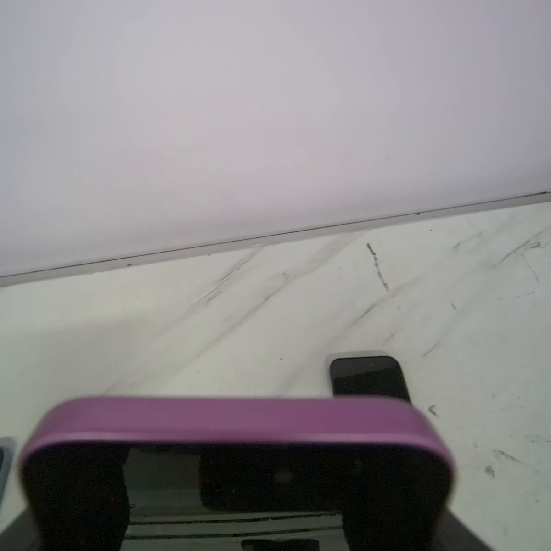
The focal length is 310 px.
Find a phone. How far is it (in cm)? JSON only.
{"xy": [372, 375], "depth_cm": 31.8}
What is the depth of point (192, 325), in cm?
38.2
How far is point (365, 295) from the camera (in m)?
0.38
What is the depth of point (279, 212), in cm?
44.0
